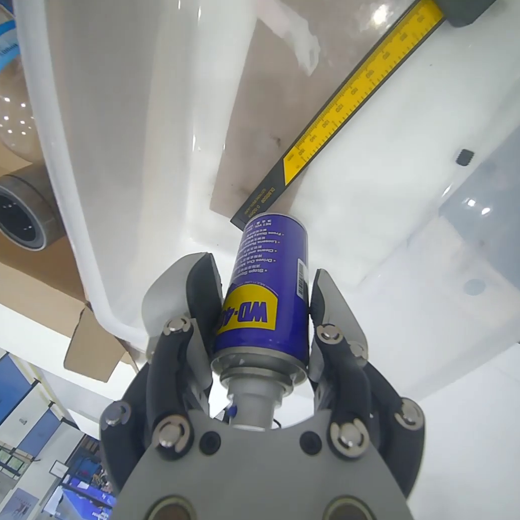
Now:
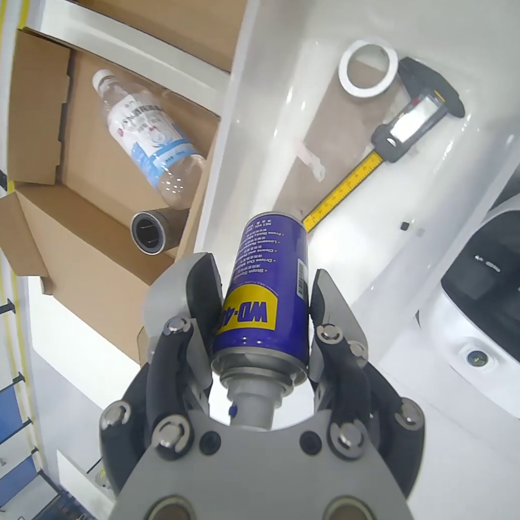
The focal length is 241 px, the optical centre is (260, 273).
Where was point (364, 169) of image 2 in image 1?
[403, 40]
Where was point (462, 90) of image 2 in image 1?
out of view
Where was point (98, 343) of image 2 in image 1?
[52, 335]
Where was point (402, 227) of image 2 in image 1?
[460, 160]
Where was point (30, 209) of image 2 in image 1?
out of view
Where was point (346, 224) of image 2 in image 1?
[360, 159]
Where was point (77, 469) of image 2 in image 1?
[92, 419]
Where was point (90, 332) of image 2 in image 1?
[37, 324]
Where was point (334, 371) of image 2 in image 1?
on the gripper
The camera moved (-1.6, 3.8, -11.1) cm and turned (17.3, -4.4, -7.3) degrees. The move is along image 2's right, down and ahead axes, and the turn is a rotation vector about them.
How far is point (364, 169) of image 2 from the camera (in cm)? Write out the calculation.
In image 1: (403, 40)
Lens distortion: too large to triangulate
Estimated depth ≈ 23.3 cm
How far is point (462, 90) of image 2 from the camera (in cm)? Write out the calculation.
In image 1: out of view, so can't triangulate
Estimated depth ≈ 19.2 cm
